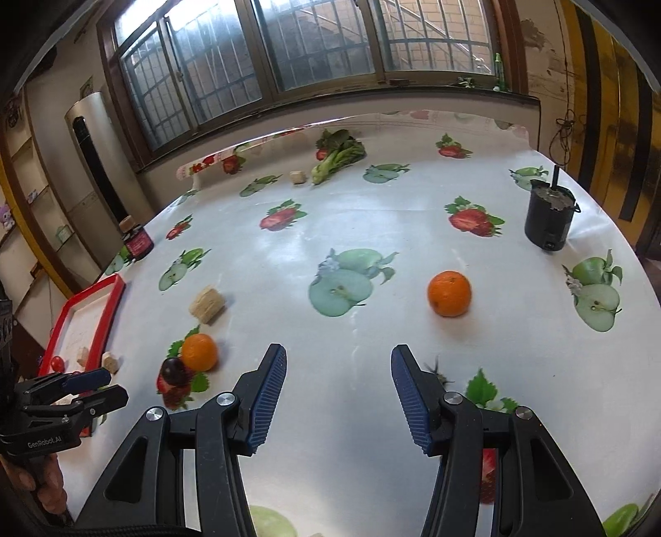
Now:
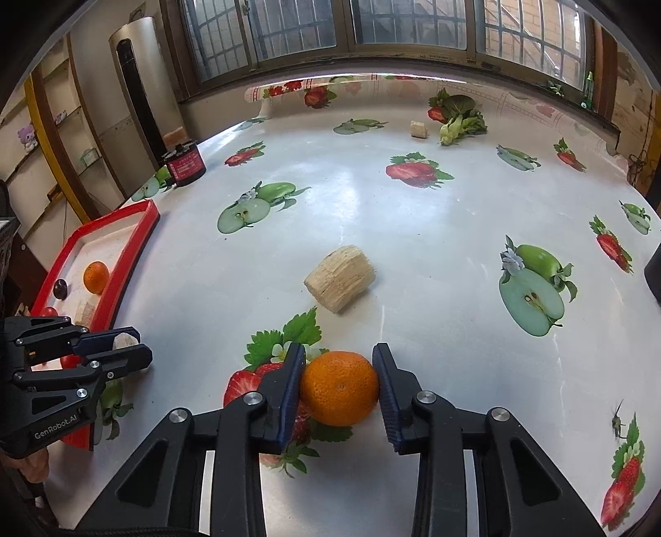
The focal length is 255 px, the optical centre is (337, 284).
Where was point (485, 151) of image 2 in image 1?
[353, 176]
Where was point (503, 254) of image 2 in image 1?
[321, 264]
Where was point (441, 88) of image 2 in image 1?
[323, 129]
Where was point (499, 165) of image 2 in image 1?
[358, 187]
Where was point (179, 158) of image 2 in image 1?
[133, 240]
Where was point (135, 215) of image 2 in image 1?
[108, 286]
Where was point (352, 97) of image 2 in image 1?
[258, 157]
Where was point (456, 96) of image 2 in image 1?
[336, 132]
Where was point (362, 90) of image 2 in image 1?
[263, 150]
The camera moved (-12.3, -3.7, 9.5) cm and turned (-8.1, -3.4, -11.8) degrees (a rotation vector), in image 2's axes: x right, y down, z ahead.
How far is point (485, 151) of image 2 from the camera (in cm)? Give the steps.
Match in image 1: (353, 176)
Lens distortion: too large to triangulate
Depth by eye ≈ 28.9 cm
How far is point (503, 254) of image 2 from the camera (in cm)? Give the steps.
Match in image 1: (321, 264)
Lens distortion: too large to triangulate
Depth by eye ≈ 17.0 cm
